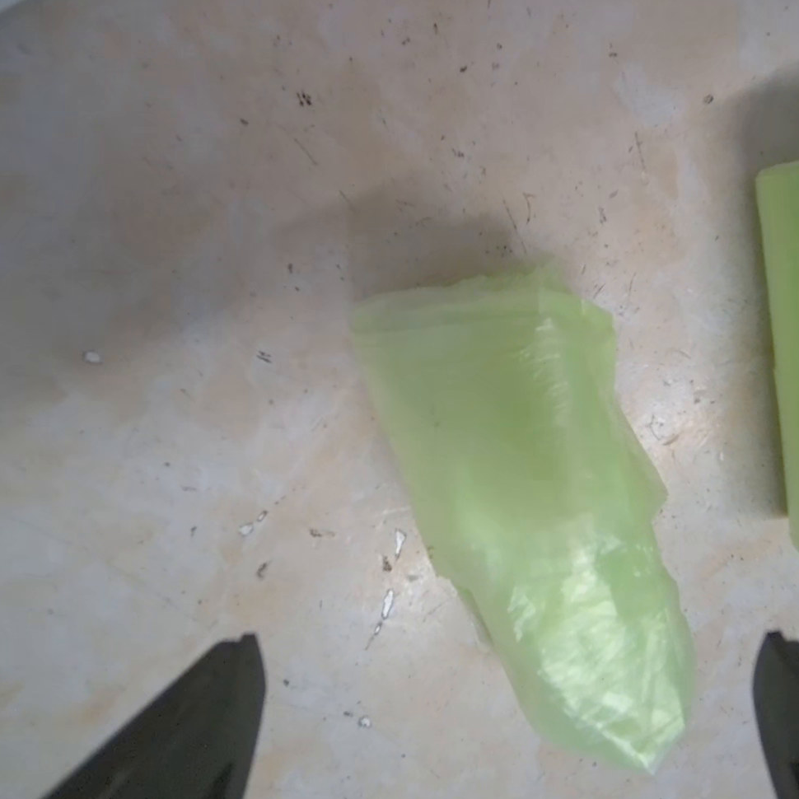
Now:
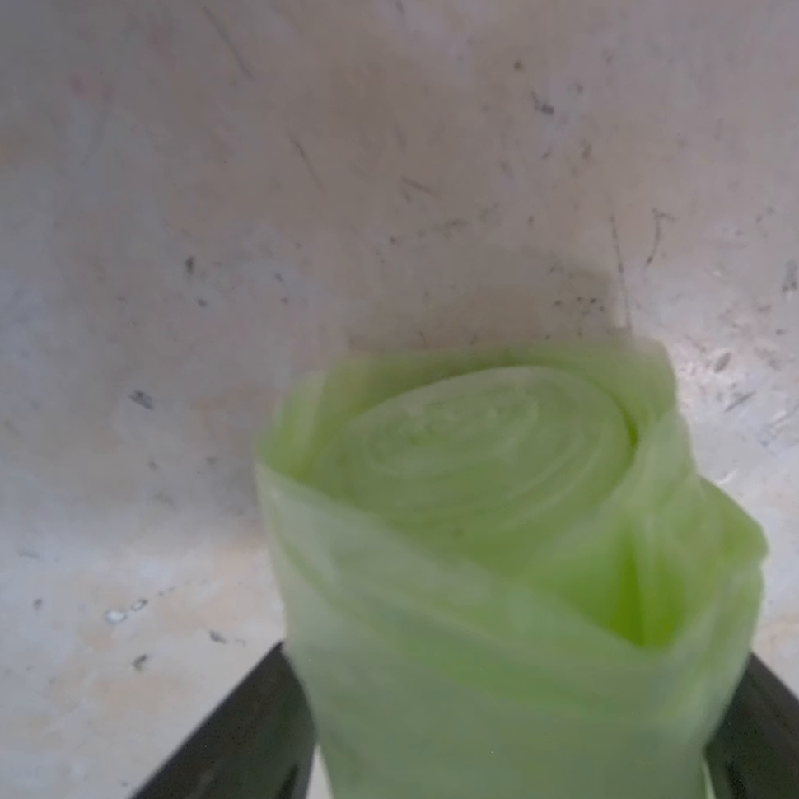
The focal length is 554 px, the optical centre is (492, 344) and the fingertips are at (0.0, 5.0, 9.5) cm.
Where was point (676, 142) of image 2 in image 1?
[526, 159]
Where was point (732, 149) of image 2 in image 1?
[553, 157]
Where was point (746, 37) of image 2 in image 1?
[543, 106]
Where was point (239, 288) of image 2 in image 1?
[317, 276]
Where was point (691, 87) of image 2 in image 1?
[526, 133]
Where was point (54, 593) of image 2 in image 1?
[205, 519]
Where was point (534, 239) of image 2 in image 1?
[468, 219]
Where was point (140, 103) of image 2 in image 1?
[263, 187]
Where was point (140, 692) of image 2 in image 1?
[261, 598]
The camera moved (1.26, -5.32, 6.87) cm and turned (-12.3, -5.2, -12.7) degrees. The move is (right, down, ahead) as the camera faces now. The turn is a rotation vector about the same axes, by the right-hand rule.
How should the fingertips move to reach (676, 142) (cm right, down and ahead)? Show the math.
In image 1: (526, 159)
Lens distortion: small, but non-square pixels can throw off triangulation
Depth ≈ 8.2 cm
Right of the camera ≈ 2.7 cm
Down from the camera ≈ -2.8 cm
Offset = (right, down, depth) − fingertips = (2.7, -2.8, 8.2) − (0.0, 5.0, 9.5) = (2.7, -7.8, -1.3) cm
Would closing now pinch that exact spot? no
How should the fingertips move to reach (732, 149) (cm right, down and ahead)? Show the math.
In image 1: (553, 157)
Lens distortion: small, but non-square pixels can throw off triangulation
Depth ≈ 8.2 cm
Right of the camera ≈ 3.6 cm
Down from the camera ≈ -2.7 cm
Offset = (right, down, depth) − fingertips = (3.6, -2.7, 8.2) − (0.0, 5.0, 9.5) = (3.6, -7.7, -1.3) cm
Would closing now pinch that exact spot? no
